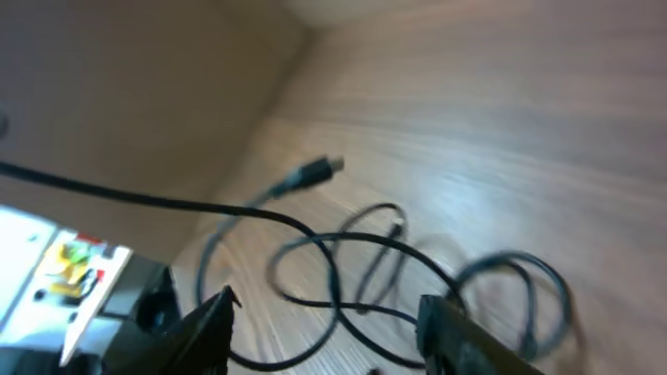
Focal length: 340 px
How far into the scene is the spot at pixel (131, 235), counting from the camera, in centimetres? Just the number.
88.5
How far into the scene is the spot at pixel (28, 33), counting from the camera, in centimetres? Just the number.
68.2
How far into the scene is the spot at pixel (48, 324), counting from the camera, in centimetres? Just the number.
210.0
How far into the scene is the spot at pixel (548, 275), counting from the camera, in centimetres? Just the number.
28.2
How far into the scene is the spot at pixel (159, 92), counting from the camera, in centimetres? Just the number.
82.1
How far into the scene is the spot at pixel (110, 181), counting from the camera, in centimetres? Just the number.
82.2
